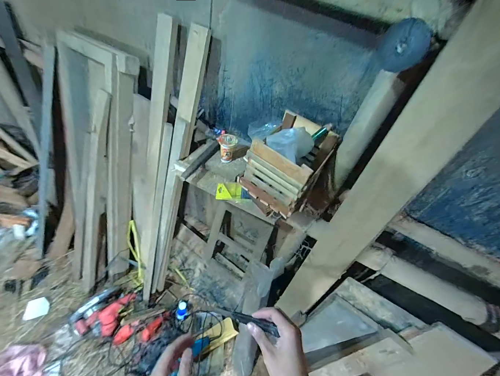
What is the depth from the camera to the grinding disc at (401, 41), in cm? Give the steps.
Opposite edges: (377, 45), (430, 45)
Actual size across the view ≈ 9.0 cm
Size in pixels = 430 - 377 = 53 px
Focal length ≈ 210 px
Depth = focal length * actual size / size in pixels = 210 * 9.0 / 53 = 35.7 cm
